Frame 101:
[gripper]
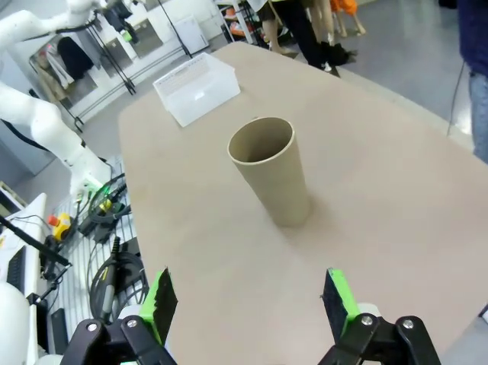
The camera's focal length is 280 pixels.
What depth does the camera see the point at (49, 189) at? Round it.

That's 283cm.

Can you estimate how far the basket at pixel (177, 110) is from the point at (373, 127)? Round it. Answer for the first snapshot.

That's roughly 47cm.

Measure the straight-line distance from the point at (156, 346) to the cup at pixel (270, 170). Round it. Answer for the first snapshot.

Estimated: 26cm.

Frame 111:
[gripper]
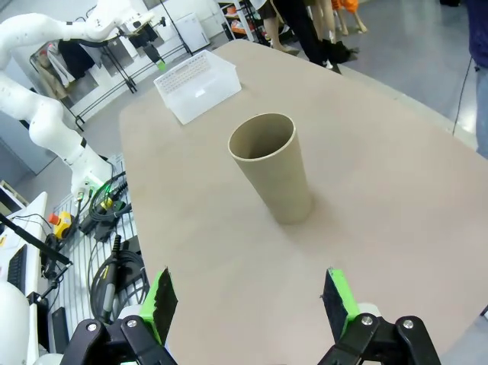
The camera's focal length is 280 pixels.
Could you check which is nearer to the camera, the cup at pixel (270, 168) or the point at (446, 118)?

The cup at pixel (270, 168).

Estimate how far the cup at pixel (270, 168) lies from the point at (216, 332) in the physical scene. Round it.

It's about 24cm.

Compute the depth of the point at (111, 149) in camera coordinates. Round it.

Close to 266cm.

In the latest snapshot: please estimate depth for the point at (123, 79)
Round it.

Close to 351cm.

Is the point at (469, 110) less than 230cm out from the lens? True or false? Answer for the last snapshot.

true

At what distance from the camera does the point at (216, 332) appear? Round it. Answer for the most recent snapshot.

Somewhere near 36cm.

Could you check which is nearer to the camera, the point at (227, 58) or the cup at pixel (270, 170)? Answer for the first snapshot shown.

The cup at pixel (270, 170) sits closer.

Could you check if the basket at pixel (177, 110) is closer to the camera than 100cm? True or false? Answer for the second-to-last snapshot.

true

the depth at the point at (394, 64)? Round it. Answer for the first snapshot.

Somewhere near 194cm.

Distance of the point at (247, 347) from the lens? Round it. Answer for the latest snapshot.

It's about 33cm away.

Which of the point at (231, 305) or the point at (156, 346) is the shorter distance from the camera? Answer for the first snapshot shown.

That's the point at (156, 346).

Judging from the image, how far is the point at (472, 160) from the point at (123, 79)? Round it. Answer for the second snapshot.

~414cm

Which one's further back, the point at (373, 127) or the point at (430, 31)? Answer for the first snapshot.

The more distant is the point at (430, 31).

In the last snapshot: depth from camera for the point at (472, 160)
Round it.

Roughly 35cm.

